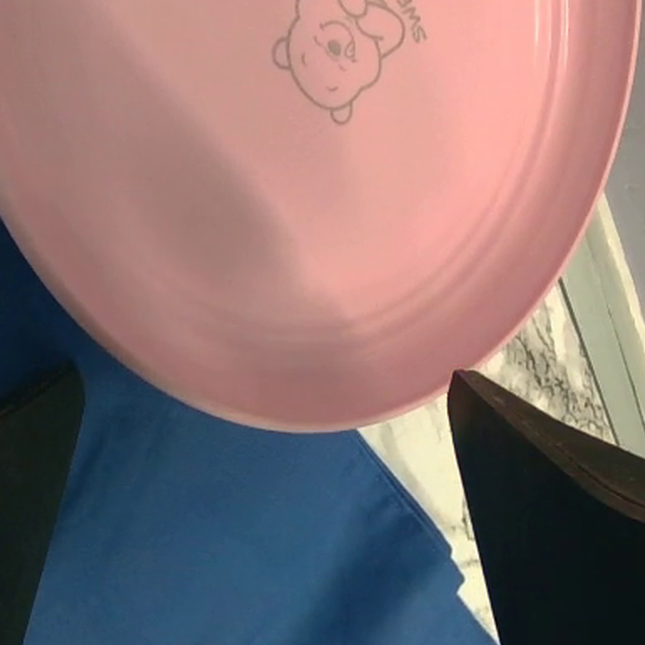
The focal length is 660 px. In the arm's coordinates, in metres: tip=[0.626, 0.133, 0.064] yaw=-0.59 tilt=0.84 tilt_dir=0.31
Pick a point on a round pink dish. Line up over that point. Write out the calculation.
Round pink dish: pixel (292, 141)
Going straight down, the gripper lands at: (226, 366)
Error right in the picture ≈ 0.025 m
Error up in the picture ≈ 0.054 m
Picture right, in the arm's axes = (cos(yaw), sin(yaw)) = (cos(-0.59), sin(-0.59)) = (0.831, -0.556)
Picture up, in the arm's axes = (-sin(yaw), cos(yaw)) = (0.556, 0.831)
Move = error right × picture right + error up × picture up = 0.025 × (0.831, -0.556) + 0.054 × (0.556, 0.831) = (0.051, 0.031) m
Goal = tip + move = (0.626, 0.133) + (0.051, 0.031) = (0.677, 0.164) m
Distance to move = √(0.051² + 0.031²) = 0.060 m
Lined up to begin with (within 0.02 m)? 0.060 ≥ 0.02, so no
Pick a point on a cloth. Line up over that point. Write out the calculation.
Cloth: pixel (228, 560)
Going straight down, the gripper lands at: (226, 366)
Error right in the picture ≈ 0.006 m
Error up in the picture ≈ -0.066 m
Picture right, in the arm's axes = (cos(yaw), sin(yaw)) = (cos(-0.59), sin(-0.59)) = (0.831, -0.556)
Picture up, in the arm's axes = (-sin(yaw), cos(yaw)) = (0.556, 0.831)
Move = error right × picture right + error up × picture up = 0.006 × (0.831, -0.556) + (-0.066) × (0.556, 0.831) = (-0.032, -0.058) m
Goal = tip + move = (0.626, 0.133) + (-0.032, -0.058) = (0.594, 0.075) m
Distance to move = √((-0.032)² + (-0.058)²) = 0.066 m
Lined up to begin with (within 0.02 m)? 0.066 ≥ 0.02, so no
